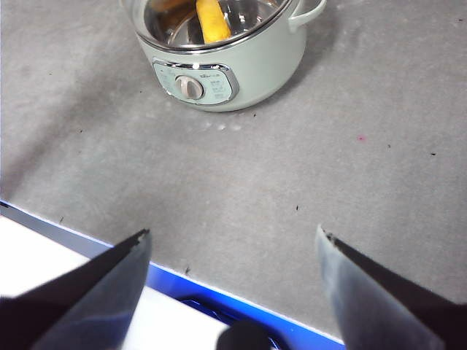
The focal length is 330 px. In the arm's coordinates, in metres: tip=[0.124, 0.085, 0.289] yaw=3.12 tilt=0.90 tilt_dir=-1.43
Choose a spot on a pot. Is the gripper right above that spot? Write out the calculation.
Pot: pixel (229, 73)
Where the gripper would land: (283, 315)
Error right in the image ≈ -0.047 m
Error up in the image ≈ 0.273 m
Image right, in the arm's axes = (cos(yaw), sin(yaw)) = (cos(3.12), sin(3.12)) = (-1.000, 0.022)
Image up, in the arm's axes = (-sin(yaw), cos(yaw)) = (-0.022, -1.000)
Move = error right · image right + error up · image up = -0.047 · (-1.000, 0.022) + 0.273 · (-0.022, -1.000) = (0.041, -0.274) m
Goal = tip + move = (0.124, 0.085) + (0.041, -0.274) = (0.165, -0.189) m
Distance to move = √(0.041² + (-0.274)²) = 0.277 m
Lined up (within 0.02 m)? 0.277 ≥ 0.02, so no
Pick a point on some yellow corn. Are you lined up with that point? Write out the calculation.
Yellow corn: pixel (214, 28)
Where the gripper would land: (283, 315)
Error right in the image ≈ -0.074 m
Error up in the image ≈ 0.378 m
Image right, in the arm's axes = (cos(yaw), sin(yaw)) = (cos(3.12), sin(3.12)) = (-1.000, 0.022)
Image up, in the arm's axes = (-sin(yaw), cos(yaw)) = (-0.022, -1.000)
Move = error right · image right + error up · image up = -0.074 · (-1.000, 0.022) + 0.378 · (-0.022, -1.000) = (0.066, -0.380) m
Goal = tip + move = (0.124, 0.085) + (0.066, -0.380) = (0.190, -0.295) m
Distance to move = √(0.066² + (-0.380)²) = 0.386 m
Lined up (within 0.02 m)? 0.386 ≥ 0.02, so no
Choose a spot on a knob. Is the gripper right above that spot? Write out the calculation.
Knob: pixel (190, 87)
Where the gripper would land: (283, 315)
Error right in the image ≈ -0.102 m
Error up in the image ≈ 0.270 m
Image right, in the arm's axes = (cos(yaw), sin(yaw)) = (cos(3.12), sin(3.12)) = (-1.000, 0.022)
Image up, in the arm's axes = (-sin(yaw), cos(yaw)) = (-0.022, -1.000)
Move = error right · image right + error up · image up = -0.102 · (-1.000, 0.022) + 0.270 · (-0.022, -1.000) = (0.096, -0.272) m
Goal = tip + move = (0.124, 0.085) + (0.096, -0.272) = (0.220, -0.187) m
Distance to move = √(0.096² + (-0.272)²) = 0.288 m
Lined up (within 0.02 m)? 0.288 ≥ 0.02, so no
